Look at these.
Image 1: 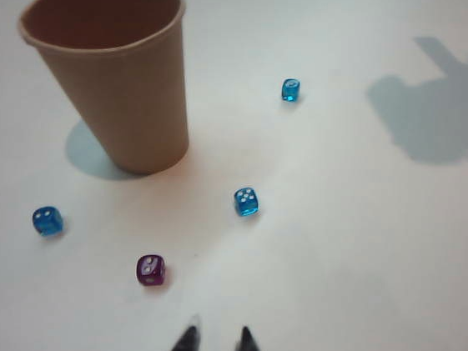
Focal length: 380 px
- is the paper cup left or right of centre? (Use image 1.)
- Left
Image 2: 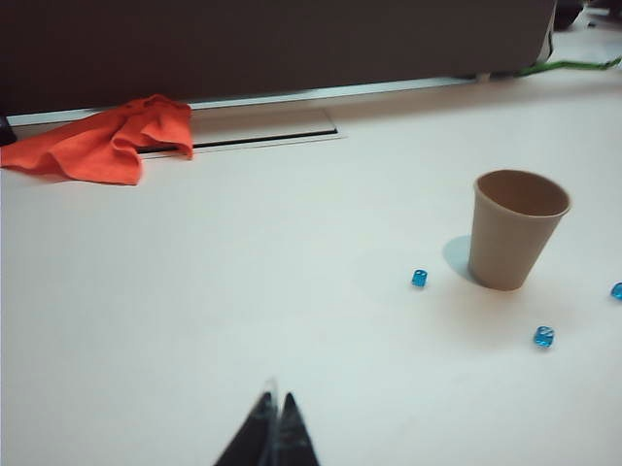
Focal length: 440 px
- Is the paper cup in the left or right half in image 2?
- Right
